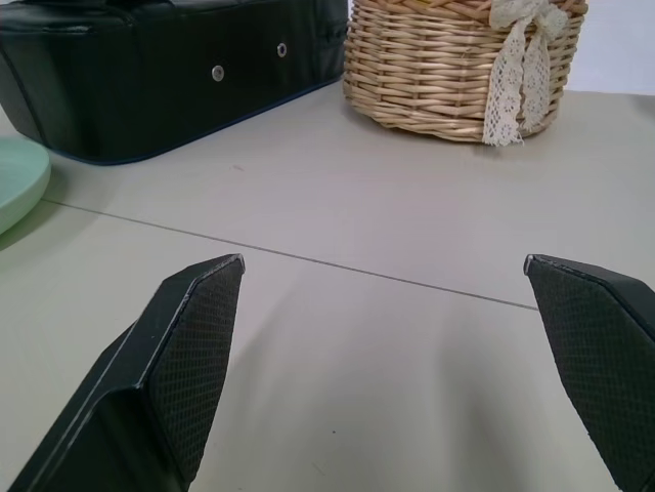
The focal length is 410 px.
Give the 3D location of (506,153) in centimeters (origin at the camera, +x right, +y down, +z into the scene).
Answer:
(14.1, -7.0, 30.9)

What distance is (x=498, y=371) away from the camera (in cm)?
14.4

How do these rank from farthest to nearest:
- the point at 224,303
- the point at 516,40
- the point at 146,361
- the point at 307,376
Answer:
the point at 516,40
the point at 307,376
the point at 224,303
the point at 146,361

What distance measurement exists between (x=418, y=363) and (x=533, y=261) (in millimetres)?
68

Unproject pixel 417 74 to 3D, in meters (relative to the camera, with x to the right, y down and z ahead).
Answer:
(0.072, -0.130, 0.307)

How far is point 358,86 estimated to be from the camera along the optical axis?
352 mm

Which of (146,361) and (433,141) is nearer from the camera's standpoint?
(146,361)

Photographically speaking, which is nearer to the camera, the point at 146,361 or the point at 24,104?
the point at 146,361

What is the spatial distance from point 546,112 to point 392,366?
0.917 ft

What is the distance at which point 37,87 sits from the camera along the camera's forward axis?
0.981ft

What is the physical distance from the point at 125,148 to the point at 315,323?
243 millimetres

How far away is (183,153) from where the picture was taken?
0.331m

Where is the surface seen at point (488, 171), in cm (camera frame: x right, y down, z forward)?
(11.8, -5.2, 28.6)

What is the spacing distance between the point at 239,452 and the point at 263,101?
0.371 meters

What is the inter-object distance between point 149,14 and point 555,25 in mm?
294

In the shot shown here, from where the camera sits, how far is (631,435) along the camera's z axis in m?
0.066

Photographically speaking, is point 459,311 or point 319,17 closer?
point 459,311

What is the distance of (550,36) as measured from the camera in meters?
0.289

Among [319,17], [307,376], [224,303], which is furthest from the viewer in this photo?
[319,17]

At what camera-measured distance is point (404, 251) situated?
214 mm

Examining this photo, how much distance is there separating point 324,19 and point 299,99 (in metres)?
0.096

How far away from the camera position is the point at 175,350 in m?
0.066

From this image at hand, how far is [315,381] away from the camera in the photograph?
0.147m
